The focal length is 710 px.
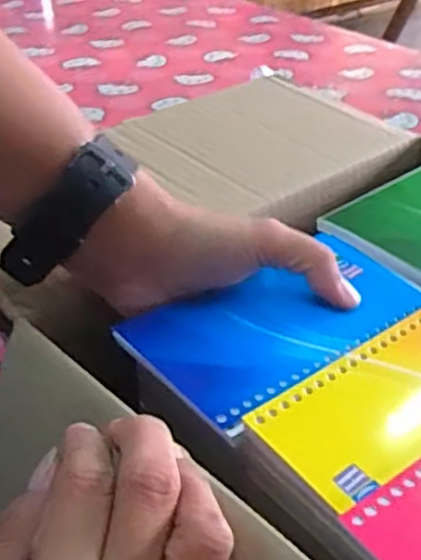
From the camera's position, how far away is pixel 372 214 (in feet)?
1.29

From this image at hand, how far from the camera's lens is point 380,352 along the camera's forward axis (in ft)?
0.96

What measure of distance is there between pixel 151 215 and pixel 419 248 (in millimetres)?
146

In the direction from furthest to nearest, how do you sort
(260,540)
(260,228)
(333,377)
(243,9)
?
(243,9) > (260,228) > (333,377) > (260,540)

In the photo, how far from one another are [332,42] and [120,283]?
4.771 feet

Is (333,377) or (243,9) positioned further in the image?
(243,9)

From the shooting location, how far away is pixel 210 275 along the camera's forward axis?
1.070ft

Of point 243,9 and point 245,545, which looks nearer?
point 245,545

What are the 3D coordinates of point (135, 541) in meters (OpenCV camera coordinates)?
(-0.022, 0.078, 0.208)

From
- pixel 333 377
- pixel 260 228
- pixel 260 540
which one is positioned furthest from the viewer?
pixel 260 228

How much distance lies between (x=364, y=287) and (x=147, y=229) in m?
0.11

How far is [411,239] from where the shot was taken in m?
0.37

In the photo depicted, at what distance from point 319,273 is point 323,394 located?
0.07 m

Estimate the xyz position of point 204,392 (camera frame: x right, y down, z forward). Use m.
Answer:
(-0.002, 0.046, 0.284)

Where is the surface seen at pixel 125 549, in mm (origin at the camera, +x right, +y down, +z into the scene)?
(-25, 80, 208)

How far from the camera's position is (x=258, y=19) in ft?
5.84

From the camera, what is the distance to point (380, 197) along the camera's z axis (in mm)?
408

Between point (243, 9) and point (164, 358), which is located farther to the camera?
point (243, 9)

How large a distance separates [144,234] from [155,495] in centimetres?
13.4

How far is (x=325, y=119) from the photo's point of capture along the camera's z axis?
486 millimetres

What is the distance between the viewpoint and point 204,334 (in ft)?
1.03

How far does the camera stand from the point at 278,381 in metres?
0.28

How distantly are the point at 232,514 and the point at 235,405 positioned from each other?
5.2 cm
